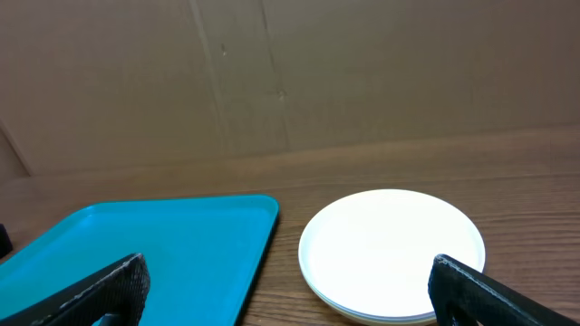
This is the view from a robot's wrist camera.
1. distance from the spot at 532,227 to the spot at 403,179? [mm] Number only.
170
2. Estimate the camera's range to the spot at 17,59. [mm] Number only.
717
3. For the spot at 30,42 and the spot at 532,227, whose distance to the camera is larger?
spot at 30,42
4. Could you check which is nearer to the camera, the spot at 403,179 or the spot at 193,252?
spot at 193,252
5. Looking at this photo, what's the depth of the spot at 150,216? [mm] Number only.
509
